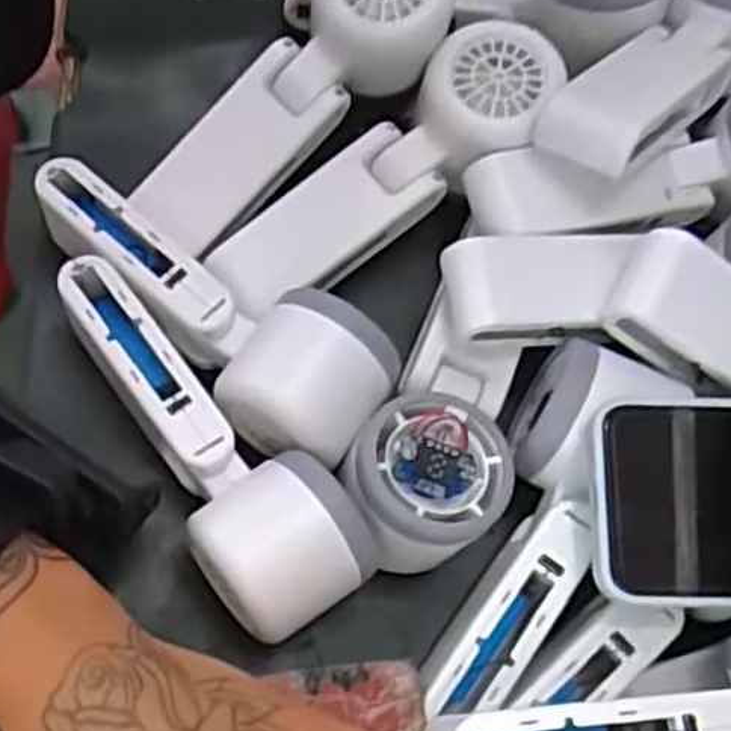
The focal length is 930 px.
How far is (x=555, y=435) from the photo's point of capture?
1.224ft

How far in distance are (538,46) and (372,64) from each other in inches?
2.63

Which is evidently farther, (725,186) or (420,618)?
(725,186)

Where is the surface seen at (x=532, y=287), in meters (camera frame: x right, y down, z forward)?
(0.061, -0.028, 0.382)

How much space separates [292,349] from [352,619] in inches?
4.54

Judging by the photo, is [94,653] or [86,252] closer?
[94,653]

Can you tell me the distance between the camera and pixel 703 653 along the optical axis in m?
0.370

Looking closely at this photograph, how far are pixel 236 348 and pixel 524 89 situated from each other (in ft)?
0.512

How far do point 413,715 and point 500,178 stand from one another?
22.0 centimetres

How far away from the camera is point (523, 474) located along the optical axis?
38.7cm

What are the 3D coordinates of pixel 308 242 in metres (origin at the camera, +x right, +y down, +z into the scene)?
(-0.026, -0.050, 0.406)

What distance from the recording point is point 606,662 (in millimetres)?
346

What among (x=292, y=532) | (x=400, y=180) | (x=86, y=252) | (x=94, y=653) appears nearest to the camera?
(x=94, y=653)

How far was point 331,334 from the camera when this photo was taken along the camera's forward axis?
0.359 m

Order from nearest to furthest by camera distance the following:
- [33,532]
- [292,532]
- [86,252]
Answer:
[33,532]
[292,532]
[86,252]

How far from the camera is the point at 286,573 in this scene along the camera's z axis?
0.335 m

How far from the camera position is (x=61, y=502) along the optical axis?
0.300 m

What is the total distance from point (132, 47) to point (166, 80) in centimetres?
2.5

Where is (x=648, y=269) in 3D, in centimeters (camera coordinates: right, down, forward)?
(10.1, -3.3, 37.6)

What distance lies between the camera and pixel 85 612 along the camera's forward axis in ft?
0.914

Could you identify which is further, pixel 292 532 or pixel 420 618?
pixel 420 618

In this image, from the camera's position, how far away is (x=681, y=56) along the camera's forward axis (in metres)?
0.438

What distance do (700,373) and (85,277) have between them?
24.0cm
